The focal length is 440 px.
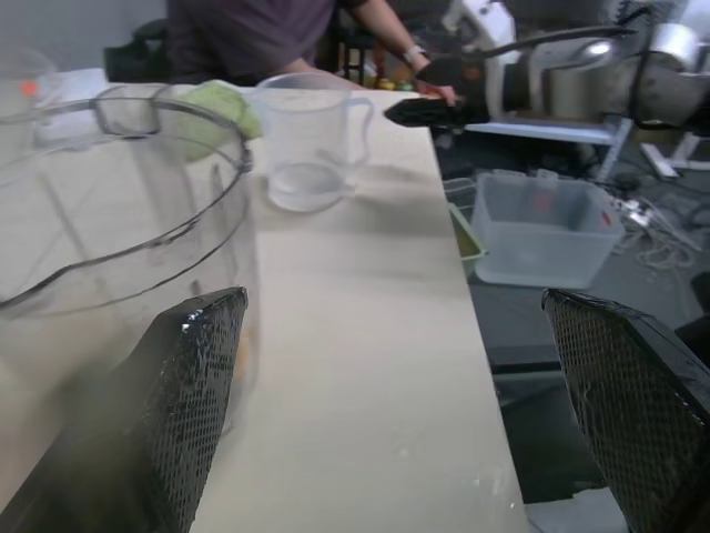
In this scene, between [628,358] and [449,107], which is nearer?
[628,358]

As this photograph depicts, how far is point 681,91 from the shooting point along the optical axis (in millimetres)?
315

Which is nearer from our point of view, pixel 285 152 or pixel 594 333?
pixel 594 333

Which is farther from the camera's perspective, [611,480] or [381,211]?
[381,211]

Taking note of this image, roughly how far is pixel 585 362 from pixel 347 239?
0.336 m

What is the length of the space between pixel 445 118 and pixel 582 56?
125 mm

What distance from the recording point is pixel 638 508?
0.216 feet

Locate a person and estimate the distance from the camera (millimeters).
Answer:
(279, 33), 891 millimeters

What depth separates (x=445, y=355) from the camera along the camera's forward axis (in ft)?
1.046

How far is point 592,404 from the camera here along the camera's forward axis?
0.079m

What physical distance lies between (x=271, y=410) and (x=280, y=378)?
0.024 metres

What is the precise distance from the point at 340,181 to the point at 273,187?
0.232 ft

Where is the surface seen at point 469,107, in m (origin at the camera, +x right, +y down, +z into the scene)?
(0.109, -0.148, 0.401)

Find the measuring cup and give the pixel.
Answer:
[313,138]

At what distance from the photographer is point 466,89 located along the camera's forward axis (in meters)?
0.395

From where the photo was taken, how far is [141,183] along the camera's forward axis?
0.784 ft

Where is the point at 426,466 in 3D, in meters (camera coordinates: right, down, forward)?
(0.044, 0.120, 0.259)

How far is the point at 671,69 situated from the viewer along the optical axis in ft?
1.036

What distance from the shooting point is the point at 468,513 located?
0.789 ft
